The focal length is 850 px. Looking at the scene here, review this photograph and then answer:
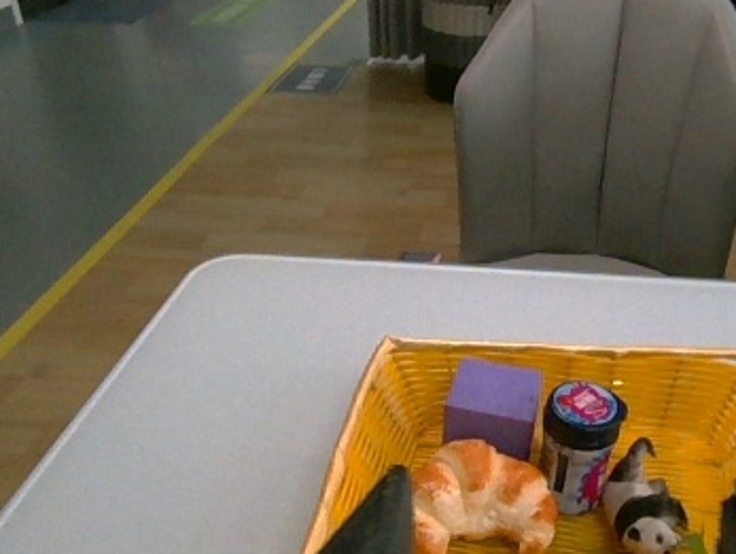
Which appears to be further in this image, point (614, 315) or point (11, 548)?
point (614, 315)

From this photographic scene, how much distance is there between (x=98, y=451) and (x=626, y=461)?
38.6 cm

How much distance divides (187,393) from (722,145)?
0.812m

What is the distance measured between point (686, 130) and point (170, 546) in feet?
3.043

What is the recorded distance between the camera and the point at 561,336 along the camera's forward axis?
0.739 m

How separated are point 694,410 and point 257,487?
318 millimetres

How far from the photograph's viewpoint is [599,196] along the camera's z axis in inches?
51.72

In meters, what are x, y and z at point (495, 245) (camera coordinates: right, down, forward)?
(0.209, -0.052, 1.371)

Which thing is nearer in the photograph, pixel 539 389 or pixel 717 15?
pixel 539 389

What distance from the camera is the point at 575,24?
120.8 cm

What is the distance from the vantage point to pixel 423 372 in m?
0.620

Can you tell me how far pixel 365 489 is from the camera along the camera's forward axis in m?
0.520

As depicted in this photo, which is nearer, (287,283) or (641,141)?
(287,283)

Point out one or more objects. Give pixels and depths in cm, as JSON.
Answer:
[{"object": "yellow woven basket", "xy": [361, 440], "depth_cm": 53.5}]

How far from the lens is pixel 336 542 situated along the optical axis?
8.5 centimetres

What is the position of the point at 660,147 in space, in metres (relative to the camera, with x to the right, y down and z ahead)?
(0.430, -0.191, 1.211)

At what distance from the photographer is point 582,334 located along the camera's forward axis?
740 mm

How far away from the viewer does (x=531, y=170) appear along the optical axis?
4.287 feet
